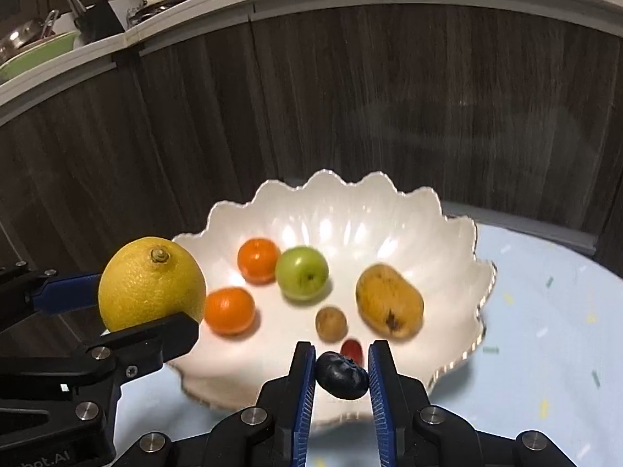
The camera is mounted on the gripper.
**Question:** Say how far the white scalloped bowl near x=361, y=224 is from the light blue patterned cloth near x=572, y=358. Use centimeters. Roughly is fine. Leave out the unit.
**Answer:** 25

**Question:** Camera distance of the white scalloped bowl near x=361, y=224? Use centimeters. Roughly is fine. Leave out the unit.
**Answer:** 36

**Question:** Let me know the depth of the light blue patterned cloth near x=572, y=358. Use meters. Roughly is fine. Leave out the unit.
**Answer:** 0.23

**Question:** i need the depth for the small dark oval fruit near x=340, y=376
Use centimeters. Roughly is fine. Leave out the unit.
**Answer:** 11

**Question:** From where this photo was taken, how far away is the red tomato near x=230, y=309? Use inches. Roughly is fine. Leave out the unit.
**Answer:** 11

